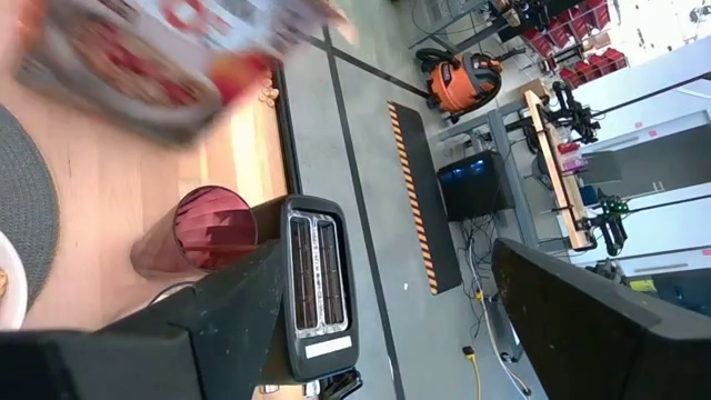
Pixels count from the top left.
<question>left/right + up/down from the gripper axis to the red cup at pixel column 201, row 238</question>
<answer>18.8 centimeters to the left, 13.8 centimeters down</answer>
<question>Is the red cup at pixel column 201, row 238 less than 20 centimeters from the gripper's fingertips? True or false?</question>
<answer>false</answer>
